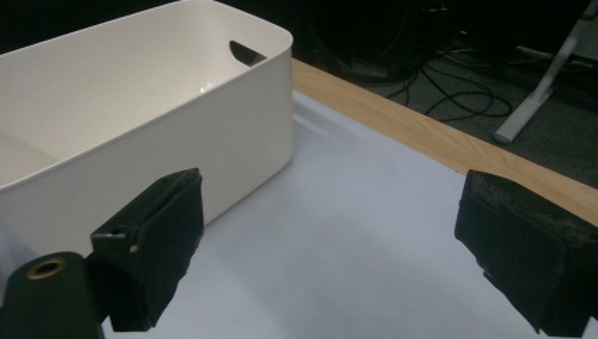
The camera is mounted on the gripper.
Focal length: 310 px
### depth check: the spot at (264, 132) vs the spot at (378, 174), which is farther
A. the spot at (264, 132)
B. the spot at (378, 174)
B. the spot at (378, 174)

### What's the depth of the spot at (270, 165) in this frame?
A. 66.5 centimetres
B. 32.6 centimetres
B. 32.6 centimetres

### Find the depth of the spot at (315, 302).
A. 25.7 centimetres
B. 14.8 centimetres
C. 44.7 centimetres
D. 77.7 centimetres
A. 25.7 centimetres

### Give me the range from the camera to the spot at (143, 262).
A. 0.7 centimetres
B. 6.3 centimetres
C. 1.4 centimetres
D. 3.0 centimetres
B. 6.3 centimetres

